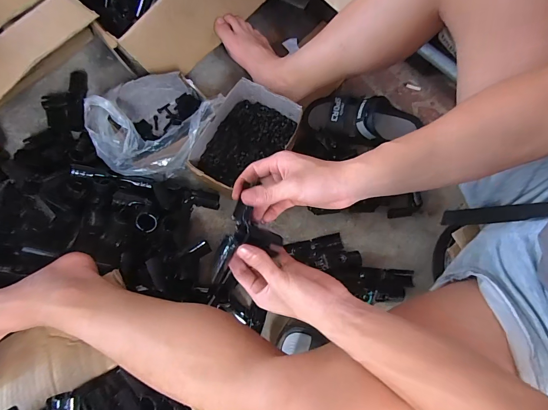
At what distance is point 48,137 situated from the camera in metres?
0.67

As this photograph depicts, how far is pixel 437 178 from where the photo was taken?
353 millimetres

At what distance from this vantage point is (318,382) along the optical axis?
1.076 ft

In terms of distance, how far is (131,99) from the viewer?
0.64 m

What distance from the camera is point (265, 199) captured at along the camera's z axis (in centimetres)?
35.7

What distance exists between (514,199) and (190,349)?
461 millimetres

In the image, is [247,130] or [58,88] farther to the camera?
[58,88]

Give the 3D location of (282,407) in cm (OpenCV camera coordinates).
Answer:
(0.8, 20.7, 32.2)

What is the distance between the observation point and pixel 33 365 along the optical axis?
0.45m

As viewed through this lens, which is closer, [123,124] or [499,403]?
[499,403]

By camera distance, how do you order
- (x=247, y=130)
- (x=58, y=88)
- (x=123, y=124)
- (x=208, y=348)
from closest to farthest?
(x=208, y=348) < (x=123, y=124) < (x=247, y=130) < (x=58, y=88)

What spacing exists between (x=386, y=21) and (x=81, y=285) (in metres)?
0.56

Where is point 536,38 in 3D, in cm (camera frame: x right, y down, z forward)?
(28.7, -18.3, 34.5)

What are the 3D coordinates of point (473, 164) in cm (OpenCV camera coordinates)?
(21.3, -4.3, 33.6)

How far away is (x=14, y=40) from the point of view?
0.62 meters

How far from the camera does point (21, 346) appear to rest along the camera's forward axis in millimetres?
468

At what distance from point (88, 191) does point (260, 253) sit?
36.8 centimetres

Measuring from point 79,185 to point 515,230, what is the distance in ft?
2.16

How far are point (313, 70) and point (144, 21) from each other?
0.34 meters

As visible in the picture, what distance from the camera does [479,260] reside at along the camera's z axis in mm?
432

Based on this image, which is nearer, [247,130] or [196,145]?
[196,145]

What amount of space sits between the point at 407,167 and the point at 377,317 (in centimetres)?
16.8

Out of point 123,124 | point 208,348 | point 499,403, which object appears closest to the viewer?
point 499,403
